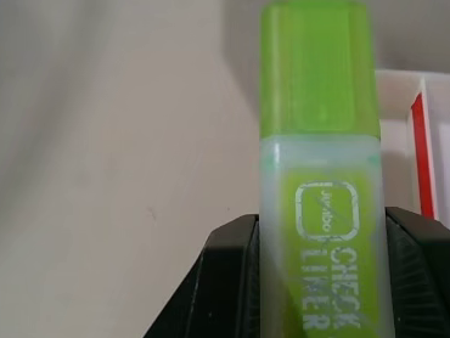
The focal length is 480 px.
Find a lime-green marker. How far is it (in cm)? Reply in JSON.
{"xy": [319, 139], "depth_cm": 9.4}
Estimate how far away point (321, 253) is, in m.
0.086
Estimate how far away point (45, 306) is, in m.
0.134
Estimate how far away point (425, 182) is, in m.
0.146
